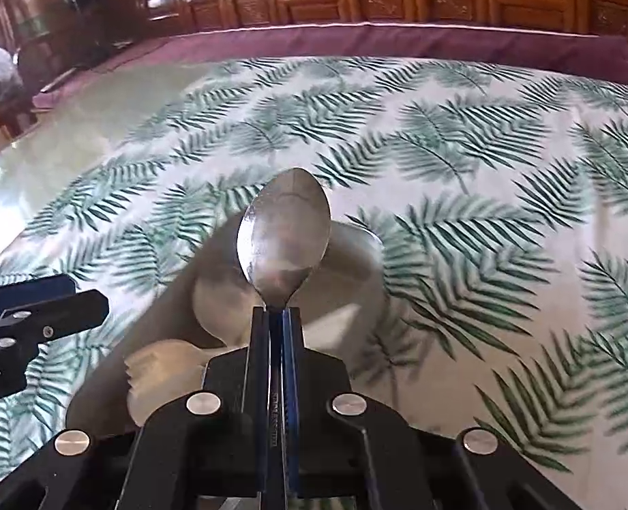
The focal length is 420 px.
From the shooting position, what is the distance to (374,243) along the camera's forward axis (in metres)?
0.263

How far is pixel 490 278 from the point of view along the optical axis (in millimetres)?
289

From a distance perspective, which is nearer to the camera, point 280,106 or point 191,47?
point 280,106

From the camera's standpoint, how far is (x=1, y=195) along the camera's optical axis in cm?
54.2

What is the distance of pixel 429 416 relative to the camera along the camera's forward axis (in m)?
0.230

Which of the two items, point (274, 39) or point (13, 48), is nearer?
point (274, 39)

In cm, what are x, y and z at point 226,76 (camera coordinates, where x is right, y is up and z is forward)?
(-14.9, 31.0, 67.2)

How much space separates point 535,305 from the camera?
0.266 metres

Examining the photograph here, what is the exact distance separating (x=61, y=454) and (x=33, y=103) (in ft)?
5.956

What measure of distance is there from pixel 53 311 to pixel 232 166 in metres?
0.325

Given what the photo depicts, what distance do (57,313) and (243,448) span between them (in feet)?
0.416

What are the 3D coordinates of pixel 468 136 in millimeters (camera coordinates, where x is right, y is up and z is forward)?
(167, 122, 416)

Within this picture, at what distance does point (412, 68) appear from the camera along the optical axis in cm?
56.1

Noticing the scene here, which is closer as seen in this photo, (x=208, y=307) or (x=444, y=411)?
(x=444, y=411)

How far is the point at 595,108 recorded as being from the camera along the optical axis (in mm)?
421

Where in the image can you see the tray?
(346,277)

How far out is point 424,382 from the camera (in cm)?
24.6

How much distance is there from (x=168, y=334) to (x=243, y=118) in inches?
14.19

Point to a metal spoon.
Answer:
[286, 236]
